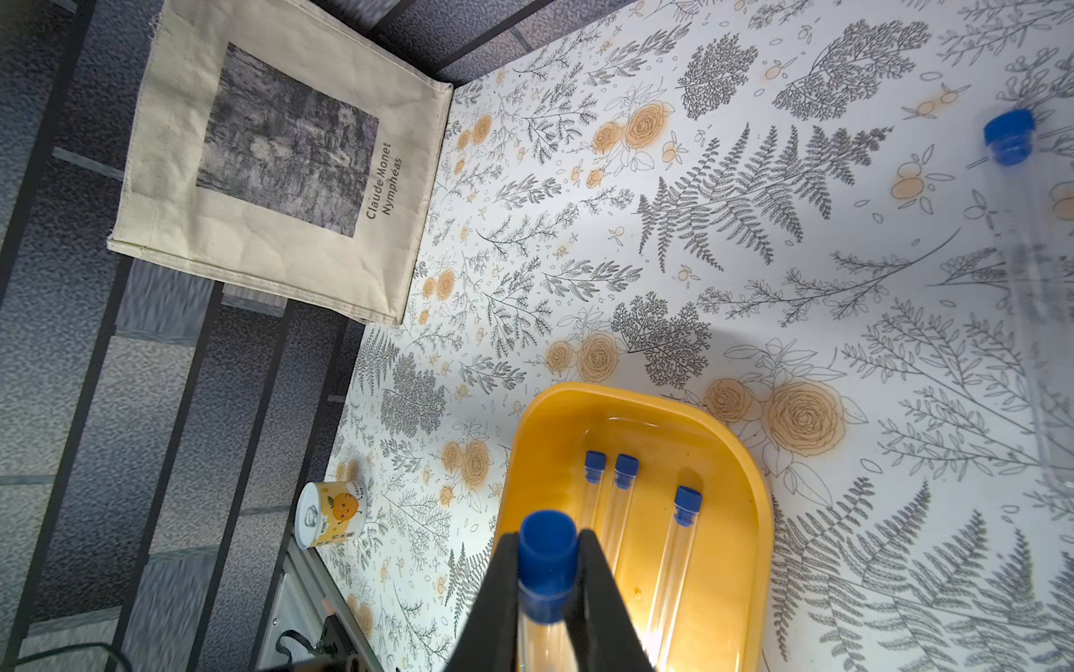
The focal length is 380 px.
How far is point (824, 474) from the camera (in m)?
0.207
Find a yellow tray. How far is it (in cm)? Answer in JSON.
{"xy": [579, 416], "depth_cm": 28.4}
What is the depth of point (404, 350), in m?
0.531
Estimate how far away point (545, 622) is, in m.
0.083
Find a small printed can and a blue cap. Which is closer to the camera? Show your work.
Small printed can: pixel (333, 505), depth ≈ 48.3 cm
Blue cap: pixel (546, 533), depth ≈ 8.6 cm
Compare the depths: 8.6 < 48.3
Closer to the camera: blue cap
